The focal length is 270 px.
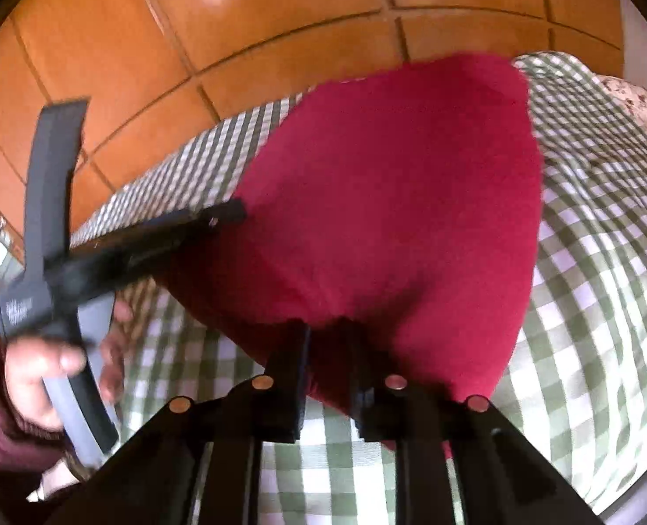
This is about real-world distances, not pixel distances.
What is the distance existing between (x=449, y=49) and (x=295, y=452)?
2.146ft

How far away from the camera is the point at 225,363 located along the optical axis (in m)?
0.15

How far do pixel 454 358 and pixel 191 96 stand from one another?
0.60 meters

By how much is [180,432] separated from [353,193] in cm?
13.8

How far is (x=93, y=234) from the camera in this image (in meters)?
0.45

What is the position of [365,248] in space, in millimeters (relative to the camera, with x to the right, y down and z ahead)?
(21, -7, 135)

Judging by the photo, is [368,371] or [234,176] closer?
[368,371]

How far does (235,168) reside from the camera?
12.98 inches

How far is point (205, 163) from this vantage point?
0.39m

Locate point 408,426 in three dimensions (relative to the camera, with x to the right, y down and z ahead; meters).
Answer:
(0.021, 0.041, 0.056)

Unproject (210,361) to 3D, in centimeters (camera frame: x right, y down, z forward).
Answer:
(-7.2, 6.3, 15.5)

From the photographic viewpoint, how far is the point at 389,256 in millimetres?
129

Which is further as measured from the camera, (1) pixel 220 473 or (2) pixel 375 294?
(2) pixel 375 294

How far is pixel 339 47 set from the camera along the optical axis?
392mm

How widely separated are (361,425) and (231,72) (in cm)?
57.2

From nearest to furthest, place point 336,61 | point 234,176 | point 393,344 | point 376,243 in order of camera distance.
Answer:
point 393,344 < point 376,243 < point 234,176 < point 336,61

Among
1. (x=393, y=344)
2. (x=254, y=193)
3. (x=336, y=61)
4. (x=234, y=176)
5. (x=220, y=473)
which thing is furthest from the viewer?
(x=336, y=61)

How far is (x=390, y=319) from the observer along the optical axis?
0.12 m

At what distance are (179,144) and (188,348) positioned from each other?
1.727ft

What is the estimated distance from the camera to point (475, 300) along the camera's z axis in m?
0.10

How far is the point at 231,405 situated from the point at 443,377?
8.1 centimetres

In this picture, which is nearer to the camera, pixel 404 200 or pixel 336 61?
pixel 404 200

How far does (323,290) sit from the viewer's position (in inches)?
5.29
